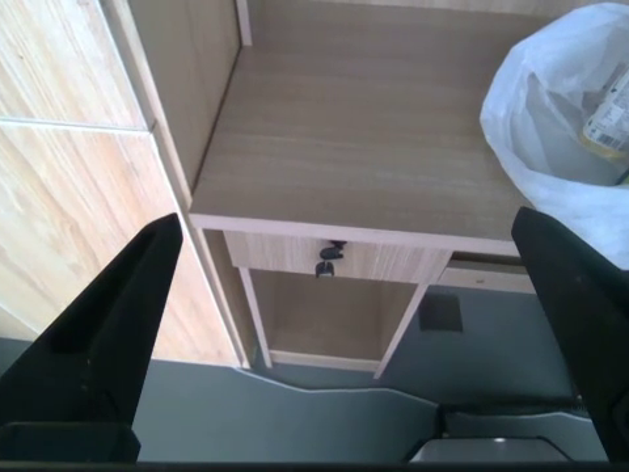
When point (497, 143) and point (579, 110) are compared by distance to the camera, the closer is point (497, 143).
When point (338, 303) and the bag seen at (568, 144) are compared by distance to the camera, the closer is the bag seen at (568, 144).
When point (329, 429) and point (247, 76) are compared by distance to the camera, the closer is point (247, 76).
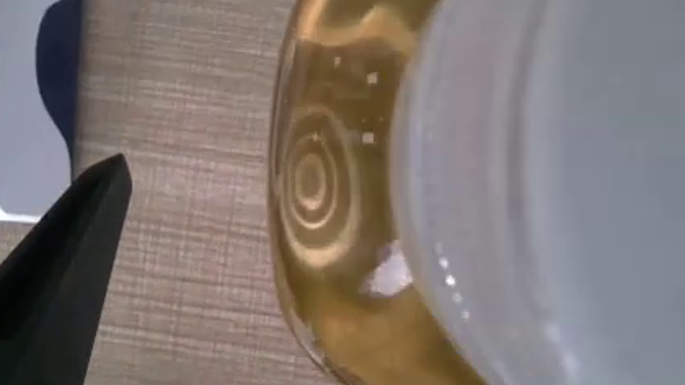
When point (61, 235) and point (154, 36) are compared by distance to the camera, the closer is point (61, 235).
When point (131, 336) and point (15, 286) are compared by distance to the camera, the closer is point (15, 286).
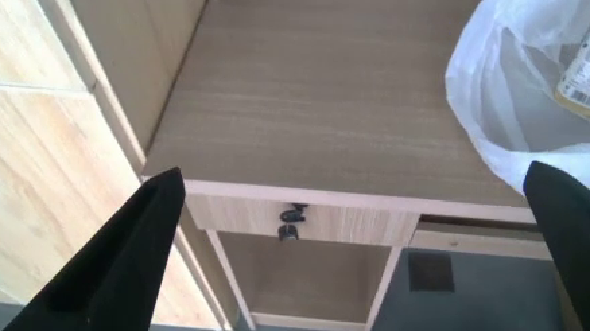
When the bag seen at (554, 109) and point (267, 323) are compared by distance to the camera, the closer is the bag seen at (554, 109).
When point (469, 315) and point (236, 74) are compared by distance to the camera, the closer is point (236, 74).
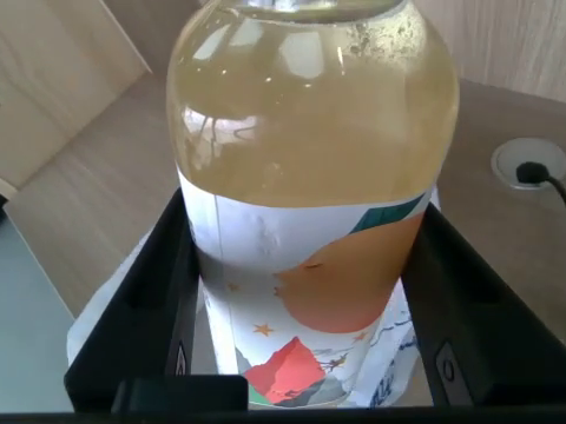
When point (396, 171) and point (249, 365) are compared by distance to the camera, the closer is point (396, 171).
When the bottle seen at (315, 187) and point (7, 381) are compared by distance to the camera, the closer is the bottle seen at (315, 187).
